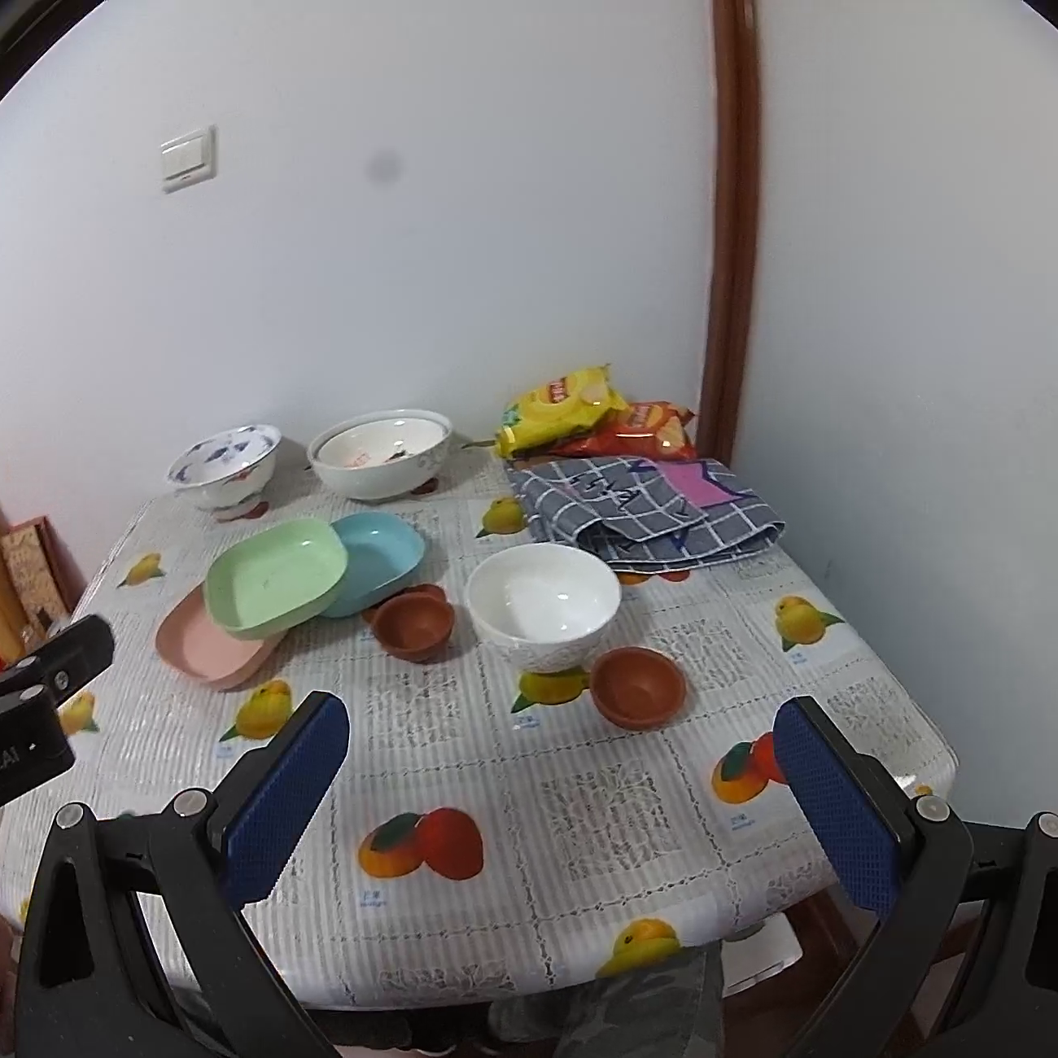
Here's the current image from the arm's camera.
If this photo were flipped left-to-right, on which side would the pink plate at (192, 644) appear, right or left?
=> right
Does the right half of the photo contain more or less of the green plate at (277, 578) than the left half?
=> less
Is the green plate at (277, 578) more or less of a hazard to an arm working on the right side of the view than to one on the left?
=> less
